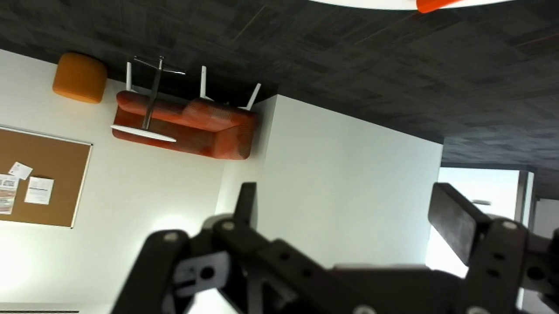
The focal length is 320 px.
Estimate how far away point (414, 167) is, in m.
5.275
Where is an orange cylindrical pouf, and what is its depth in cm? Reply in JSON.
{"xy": [79, 78], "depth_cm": 470.0}
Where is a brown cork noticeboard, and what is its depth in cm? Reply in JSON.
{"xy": [70, 174], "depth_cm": 518.5}
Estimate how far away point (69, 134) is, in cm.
516.2
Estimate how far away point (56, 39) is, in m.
3.860
